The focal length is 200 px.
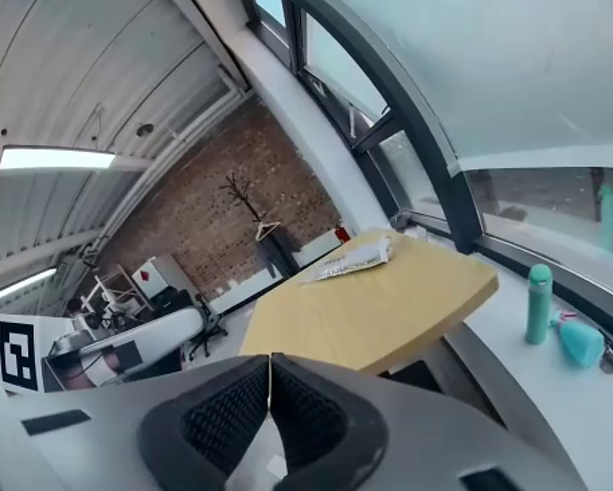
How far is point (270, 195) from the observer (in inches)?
112.01

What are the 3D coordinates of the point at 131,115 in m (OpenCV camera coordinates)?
(-1.928, -1.558, 1.586)

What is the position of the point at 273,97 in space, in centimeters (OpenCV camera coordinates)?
(-24.3, -129.1, 154.7)

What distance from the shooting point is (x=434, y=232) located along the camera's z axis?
1.182m

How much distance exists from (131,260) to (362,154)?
4.157 meters

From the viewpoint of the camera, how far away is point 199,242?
298.9 cm

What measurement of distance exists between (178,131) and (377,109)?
2.898 meters

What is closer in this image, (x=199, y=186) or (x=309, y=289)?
(x=309, y=289)

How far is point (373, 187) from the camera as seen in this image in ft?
5.589

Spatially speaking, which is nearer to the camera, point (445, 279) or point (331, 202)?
point (445, 279)

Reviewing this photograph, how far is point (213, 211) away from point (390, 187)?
8.019 ft

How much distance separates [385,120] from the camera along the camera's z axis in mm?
926

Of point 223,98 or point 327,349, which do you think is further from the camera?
point 223,98

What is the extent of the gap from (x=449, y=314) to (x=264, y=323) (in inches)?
21.24

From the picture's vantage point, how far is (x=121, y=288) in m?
2.974

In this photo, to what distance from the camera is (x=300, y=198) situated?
286.4 cm

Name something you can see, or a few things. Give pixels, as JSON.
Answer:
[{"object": "upright teal bottle", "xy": [539, 300]}]

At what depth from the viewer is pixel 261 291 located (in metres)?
3.196
